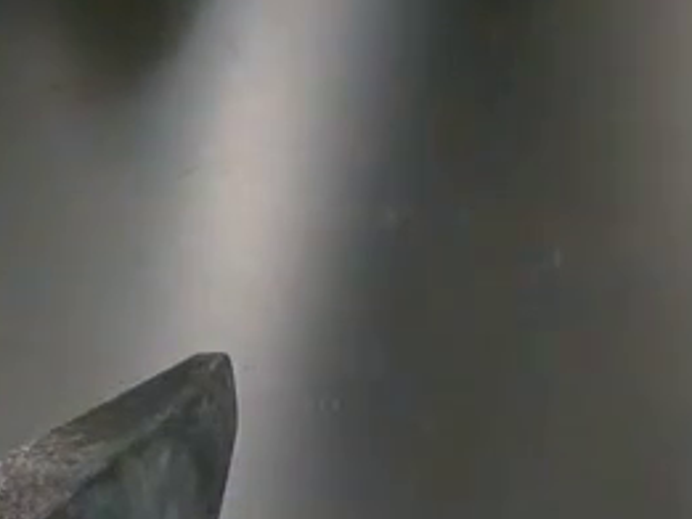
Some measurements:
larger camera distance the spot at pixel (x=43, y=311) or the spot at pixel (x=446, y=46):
the spot at pixel (x=446, y=46)
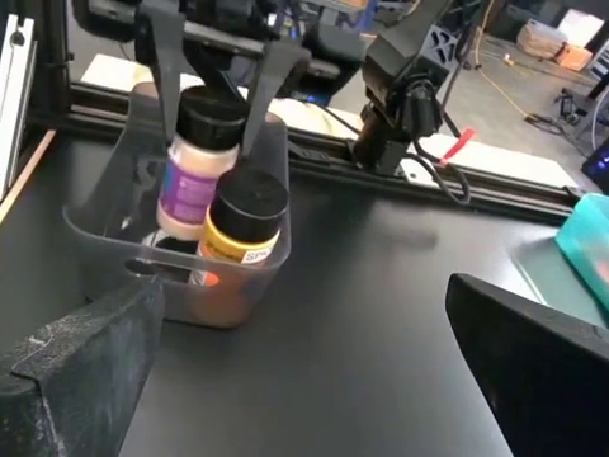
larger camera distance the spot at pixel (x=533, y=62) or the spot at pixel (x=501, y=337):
the spot at pixel (x=533, y=62)
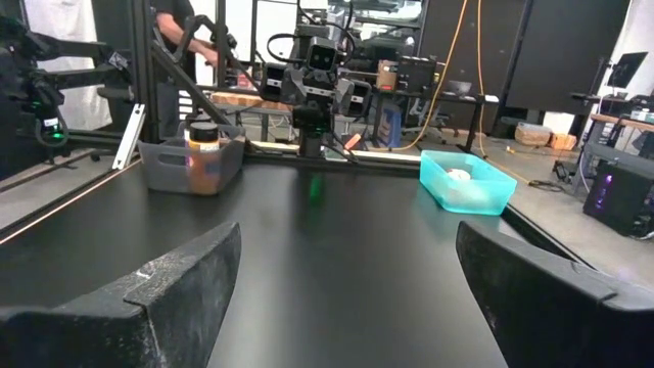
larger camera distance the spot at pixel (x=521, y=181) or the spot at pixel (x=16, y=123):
the spot at pixel (x=521, y=181)
